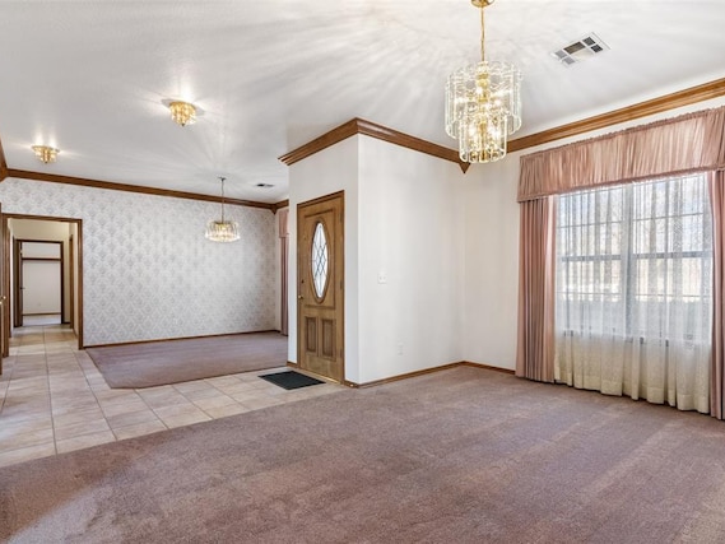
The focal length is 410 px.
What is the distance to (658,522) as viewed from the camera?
197 centimetres

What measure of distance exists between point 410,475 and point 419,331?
266cm

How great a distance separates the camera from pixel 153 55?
10.6 ft

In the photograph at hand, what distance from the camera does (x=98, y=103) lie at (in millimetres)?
4154

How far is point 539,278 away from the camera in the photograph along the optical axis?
4.57 metres

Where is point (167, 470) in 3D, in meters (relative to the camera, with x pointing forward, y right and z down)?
(2.60, -1.22, 1.24)

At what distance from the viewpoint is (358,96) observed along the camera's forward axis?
389cm

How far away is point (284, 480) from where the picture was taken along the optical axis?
2.45 m

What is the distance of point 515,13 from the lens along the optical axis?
2.64 metres

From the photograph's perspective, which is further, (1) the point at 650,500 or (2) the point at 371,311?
(2) the point at 371,311

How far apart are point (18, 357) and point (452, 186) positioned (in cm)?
694

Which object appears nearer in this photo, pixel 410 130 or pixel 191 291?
pixel 410 130

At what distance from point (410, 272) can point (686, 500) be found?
330 cm

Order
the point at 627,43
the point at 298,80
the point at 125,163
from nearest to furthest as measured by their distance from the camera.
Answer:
the point at 627,43 → the point at 298,80 → the point at 125,163

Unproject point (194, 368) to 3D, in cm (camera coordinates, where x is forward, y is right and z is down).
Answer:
(551, -223, 129)

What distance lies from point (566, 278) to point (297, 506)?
3610 mm

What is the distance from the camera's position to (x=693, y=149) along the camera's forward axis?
3.46 m

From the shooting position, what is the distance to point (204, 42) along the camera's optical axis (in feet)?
10.0

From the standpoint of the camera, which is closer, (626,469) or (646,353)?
(626,469)

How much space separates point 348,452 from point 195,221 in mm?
6850

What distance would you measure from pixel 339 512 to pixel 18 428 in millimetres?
2910

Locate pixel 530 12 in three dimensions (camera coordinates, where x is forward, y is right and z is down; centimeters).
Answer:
(263, 110, -169)

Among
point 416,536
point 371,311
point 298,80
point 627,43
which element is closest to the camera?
point 416,536
